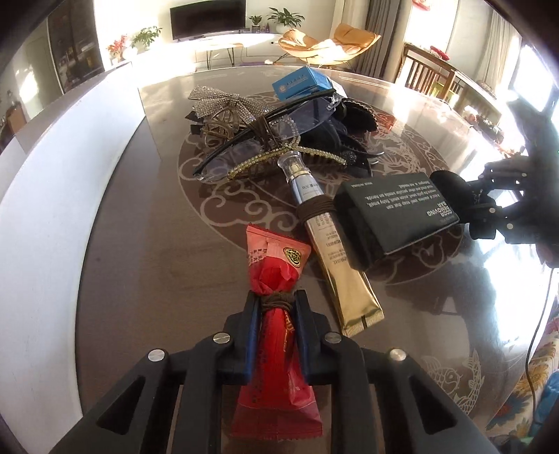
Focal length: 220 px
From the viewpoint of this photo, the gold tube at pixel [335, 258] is 5.8 in away.
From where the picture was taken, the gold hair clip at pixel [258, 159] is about 6.8 in away.
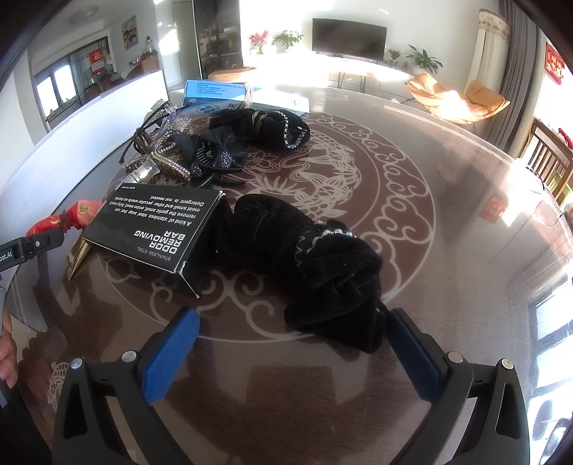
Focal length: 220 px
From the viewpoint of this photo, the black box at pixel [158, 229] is 4.2 in away.
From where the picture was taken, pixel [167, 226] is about 4.3 in away.
